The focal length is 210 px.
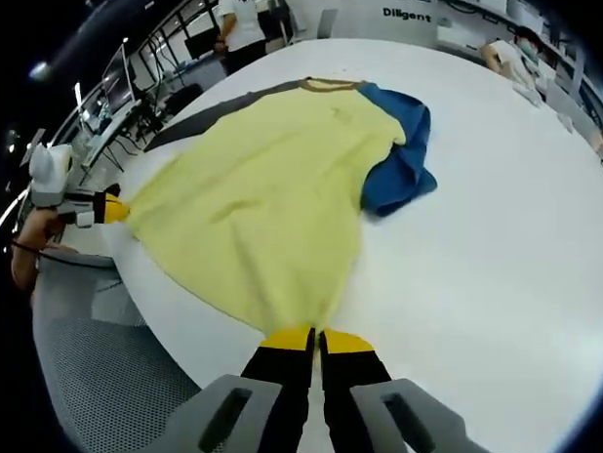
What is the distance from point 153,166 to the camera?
0.352 metres

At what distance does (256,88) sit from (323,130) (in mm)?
309

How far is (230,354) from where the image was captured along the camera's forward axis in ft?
0.468

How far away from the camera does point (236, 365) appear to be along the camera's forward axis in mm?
137

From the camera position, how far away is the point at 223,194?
0.226 metres

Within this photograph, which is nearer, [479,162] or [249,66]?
[479,162]

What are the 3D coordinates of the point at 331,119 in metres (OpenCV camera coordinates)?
(0.039, -0.148, 0.256)

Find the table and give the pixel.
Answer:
(496, 243)

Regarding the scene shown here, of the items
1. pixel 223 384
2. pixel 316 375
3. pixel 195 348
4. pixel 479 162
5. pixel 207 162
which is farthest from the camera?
pixel 207 162

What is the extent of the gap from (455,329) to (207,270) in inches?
8.89

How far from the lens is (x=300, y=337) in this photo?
0.090 m

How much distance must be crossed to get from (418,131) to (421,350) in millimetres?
230

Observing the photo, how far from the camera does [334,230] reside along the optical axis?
0.170 metres

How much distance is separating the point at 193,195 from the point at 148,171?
0.781ft

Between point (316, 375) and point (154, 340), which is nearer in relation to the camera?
point (316, 375)

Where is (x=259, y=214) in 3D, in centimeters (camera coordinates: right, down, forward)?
(-4.1, -1.2, 19.6)

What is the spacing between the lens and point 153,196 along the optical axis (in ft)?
0.880

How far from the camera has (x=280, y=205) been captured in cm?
19.5
